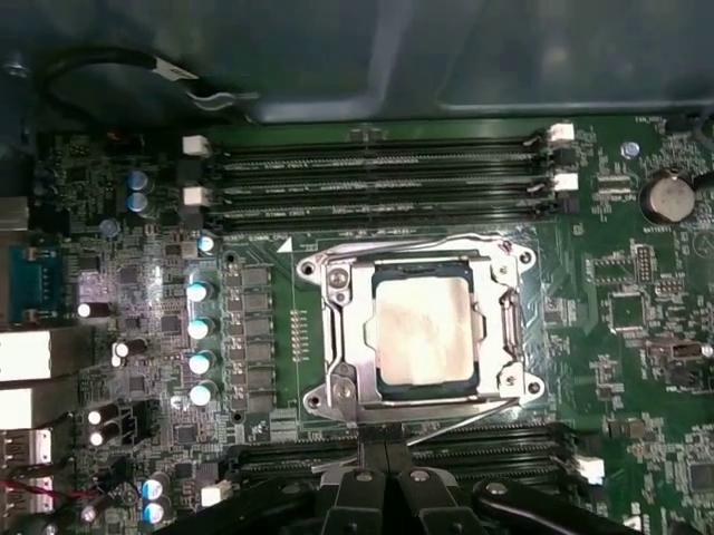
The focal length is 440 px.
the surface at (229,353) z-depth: 18 centimeters
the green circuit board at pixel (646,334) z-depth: 19 centimeters
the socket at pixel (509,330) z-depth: 18 centimeters
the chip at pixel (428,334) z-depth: 18 centimeters
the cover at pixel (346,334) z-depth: 18 centimeters
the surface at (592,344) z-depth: 19 centimeters
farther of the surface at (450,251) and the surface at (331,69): The surface at (450,251)
